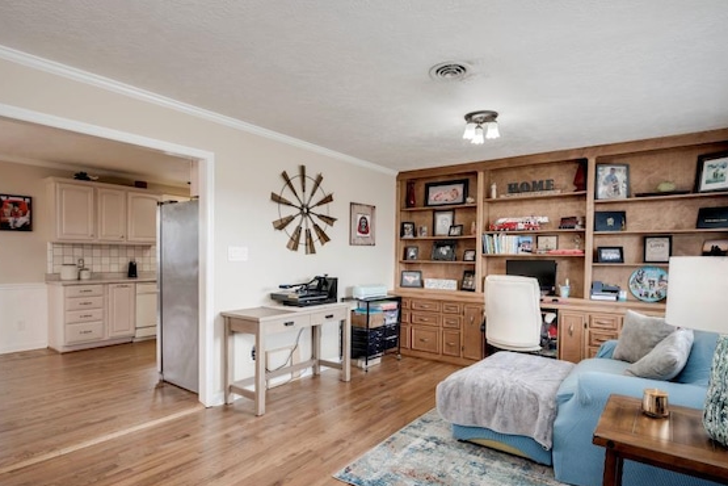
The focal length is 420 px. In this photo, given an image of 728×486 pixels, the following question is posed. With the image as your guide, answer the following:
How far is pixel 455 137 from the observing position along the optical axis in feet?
13.3

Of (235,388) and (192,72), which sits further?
(235,388)

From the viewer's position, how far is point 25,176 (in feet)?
17.4

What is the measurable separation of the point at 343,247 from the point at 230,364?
1.88 meters

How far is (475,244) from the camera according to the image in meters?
5.27

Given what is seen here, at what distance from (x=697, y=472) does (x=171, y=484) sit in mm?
2416

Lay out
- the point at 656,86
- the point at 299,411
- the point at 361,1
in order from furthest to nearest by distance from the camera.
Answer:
the point at 299,411, the point at 656,86, the point at 361,1

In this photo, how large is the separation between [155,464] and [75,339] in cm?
358

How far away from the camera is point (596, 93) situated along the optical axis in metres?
2.90

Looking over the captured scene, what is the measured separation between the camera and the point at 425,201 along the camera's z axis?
224 inches

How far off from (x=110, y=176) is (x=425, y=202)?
15.0ft

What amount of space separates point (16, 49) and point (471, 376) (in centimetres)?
333

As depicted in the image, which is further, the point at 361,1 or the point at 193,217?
the point at 193,217

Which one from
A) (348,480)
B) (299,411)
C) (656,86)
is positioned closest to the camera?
(348,480)

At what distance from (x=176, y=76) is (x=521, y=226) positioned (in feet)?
12.6

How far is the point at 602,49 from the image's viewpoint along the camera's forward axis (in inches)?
89.5

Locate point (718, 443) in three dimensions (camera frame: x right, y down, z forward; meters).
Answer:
(1.30, 0.73, 1.54)

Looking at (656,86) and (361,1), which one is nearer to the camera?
(361,1)

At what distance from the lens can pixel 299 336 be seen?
14.0 ft

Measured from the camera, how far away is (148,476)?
92.1 inches

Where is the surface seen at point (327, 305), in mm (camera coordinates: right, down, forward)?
(-348, 589, 3933)

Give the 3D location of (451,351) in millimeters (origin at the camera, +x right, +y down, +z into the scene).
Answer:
(1030, 1273, 4908)

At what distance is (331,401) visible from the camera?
3.57 m
